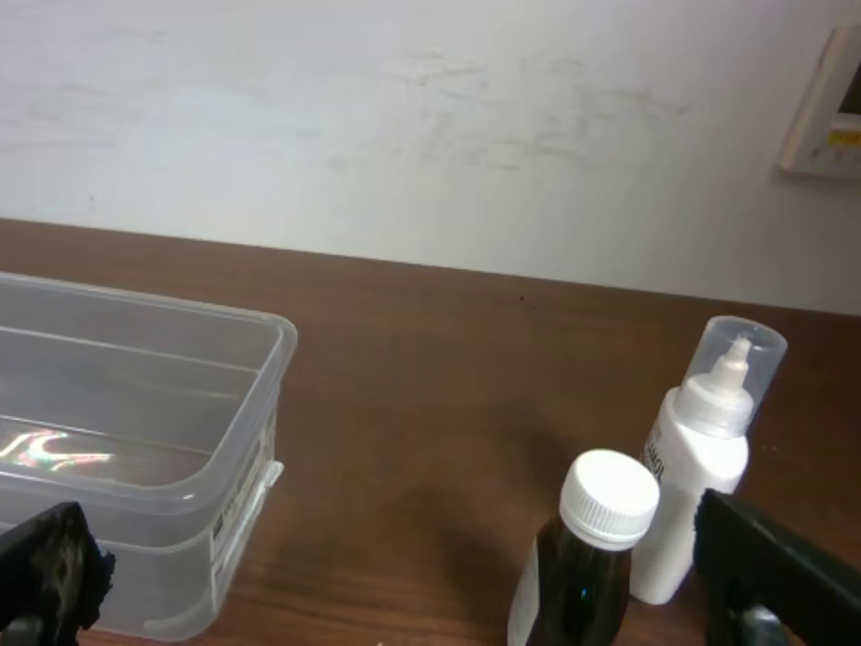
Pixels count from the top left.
Would the hand remain short of the bottle seen at column 567, row 609 following a 10 cm forward move along its axis? Yes or no? -> no
What's the straight-line gap from fingertip to the white cap seen at column 608, row 503? No need to be exact. -> 12 cm
You're trying to reach the bottle seen at column 567, row 609. Move left or right? -> right
Vertical misalignment, gripper frame, to the bottle seen at column 567, row 609: how much and which way? No need to be exact. -> down by 11 cm
